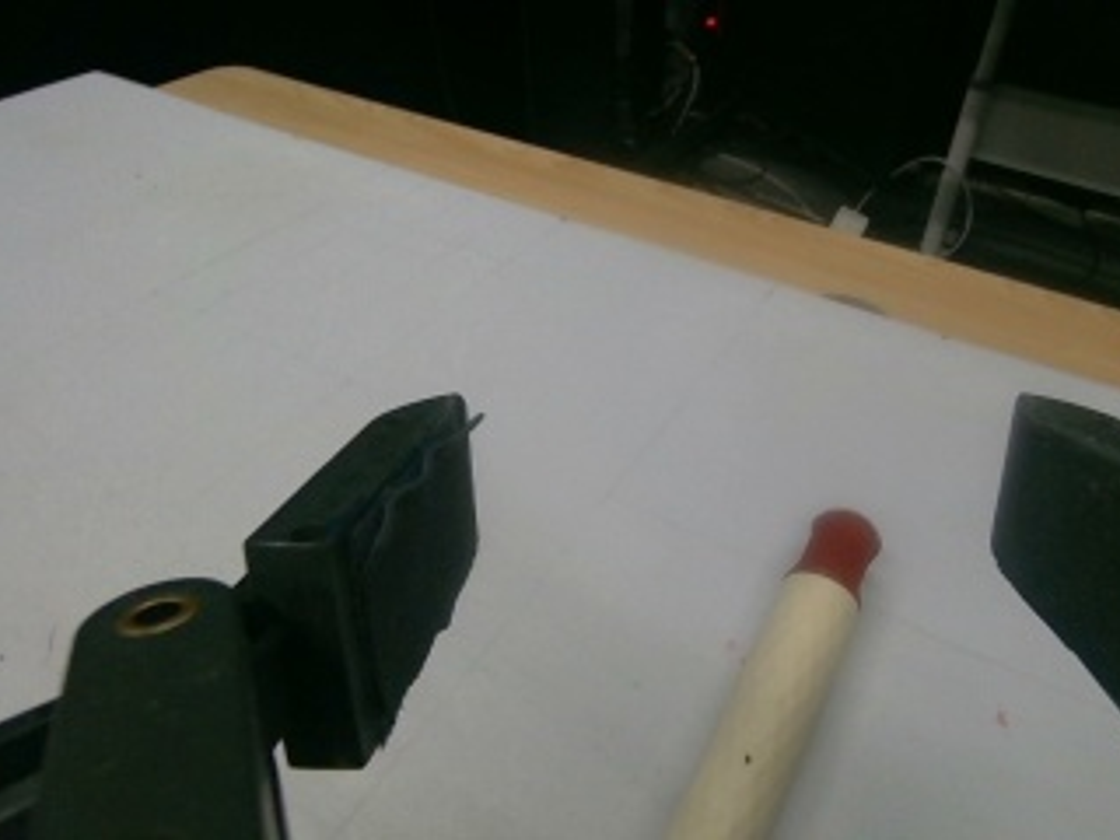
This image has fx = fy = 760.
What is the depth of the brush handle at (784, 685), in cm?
19.0
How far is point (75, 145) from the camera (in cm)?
44.0
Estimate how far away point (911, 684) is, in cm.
21.5
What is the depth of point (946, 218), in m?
1.503
